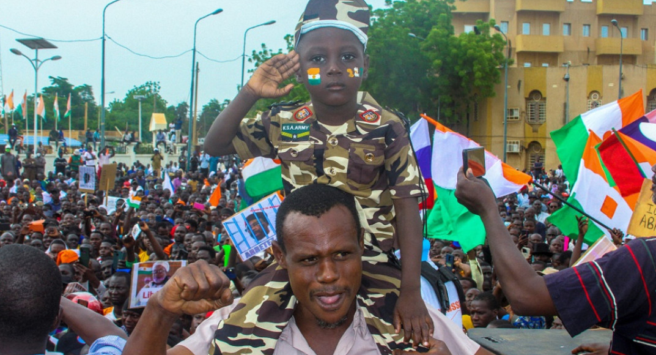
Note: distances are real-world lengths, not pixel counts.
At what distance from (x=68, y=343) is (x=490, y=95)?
3973cm

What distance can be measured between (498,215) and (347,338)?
2.63ft

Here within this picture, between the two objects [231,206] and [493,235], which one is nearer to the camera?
[493,235]

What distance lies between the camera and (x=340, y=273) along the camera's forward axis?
2507mm

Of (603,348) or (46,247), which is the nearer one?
(603,348)

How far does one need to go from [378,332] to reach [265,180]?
7002 millimetres

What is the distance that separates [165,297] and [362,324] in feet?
2.98

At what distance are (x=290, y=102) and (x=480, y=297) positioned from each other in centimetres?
386

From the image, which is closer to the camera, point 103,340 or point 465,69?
point 103,340

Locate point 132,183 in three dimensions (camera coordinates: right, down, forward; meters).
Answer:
(-6.47, 0.19, 21.10)

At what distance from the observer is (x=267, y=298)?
8.59 feet

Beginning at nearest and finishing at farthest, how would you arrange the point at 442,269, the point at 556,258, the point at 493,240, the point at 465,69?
the point at 493,240, the point at 442,269, the point at 556,258, the point at 465,69

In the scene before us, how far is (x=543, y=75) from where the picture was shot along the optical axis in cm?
4323

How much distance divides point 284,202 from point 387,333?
690 millimetres

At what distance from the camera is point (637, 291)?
7.28 ft

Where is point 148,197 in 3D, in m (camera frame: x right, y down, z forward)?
(-4.78, 0.53, 16.97)

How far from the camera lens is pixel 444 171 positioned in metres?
8.70

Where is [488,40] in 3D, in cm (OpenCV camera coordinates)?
(1002, -858, 3996)

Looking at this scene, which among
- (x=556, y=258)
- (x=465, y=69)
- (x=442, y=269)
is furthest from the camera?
(x=465, y=69)

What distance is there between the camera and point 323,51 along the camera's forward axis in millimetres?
2938

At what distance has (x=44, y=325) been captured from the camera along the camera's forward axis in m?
2.61

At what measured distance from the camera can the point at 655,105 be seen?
43.5 meters

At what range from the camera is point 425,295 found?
3.83 meters
